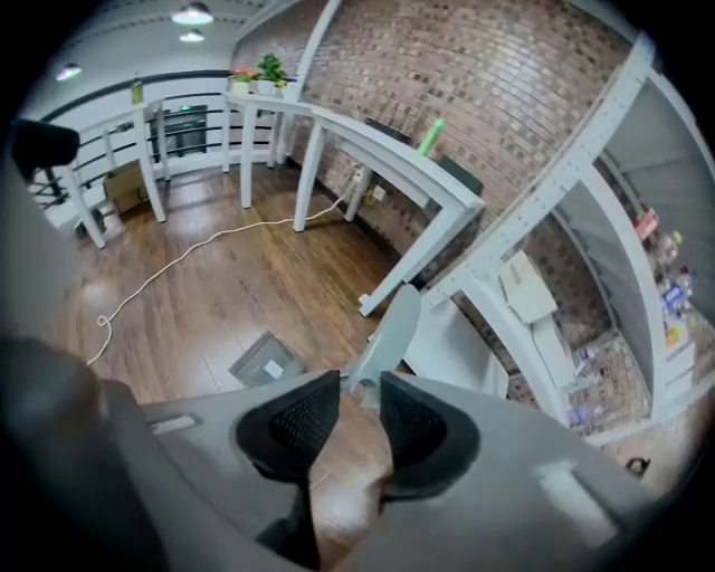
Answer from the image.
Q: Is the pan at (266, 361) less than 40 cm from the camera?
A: no
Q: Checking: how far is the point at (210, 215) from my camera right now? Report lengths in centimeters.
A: It's 88.3 cm away.
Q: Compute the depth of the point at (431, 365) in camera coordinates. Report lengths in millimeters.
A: About 722 mm.
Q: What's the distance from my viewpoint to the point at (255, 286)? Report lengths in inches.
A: It's 30.7 in away.
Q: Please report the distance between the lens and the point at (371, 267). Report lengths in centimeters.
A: The point at (371, 267) sits about 120.6 cm away.
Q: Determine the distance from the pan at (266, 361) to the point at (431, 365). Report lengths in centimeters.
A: The distance is about 74.3 cm.
